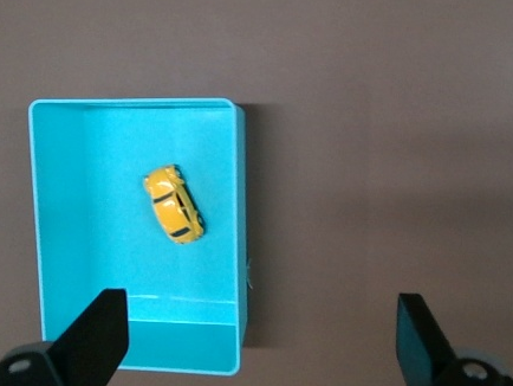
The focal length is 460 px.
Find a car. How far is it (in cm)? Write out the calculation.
Location: (171, 204)
Endpoints: (157, 170), (190, 242)
Apparent size = √((190 − 157)² + (242 − 170)²) = 79 px
Real size ≈ 10.3 cm
Distance from the camera = focal length × real size ÷ apparent size = 460 × 10.3 ÷ 79 = 60.0 cm
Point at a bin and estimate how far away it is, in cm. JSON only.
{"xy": [182, 343], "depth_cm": 58.6}
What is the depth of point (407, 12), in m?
0.573
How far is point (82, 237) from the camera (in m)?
0.614
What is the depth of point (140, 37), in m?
0.604
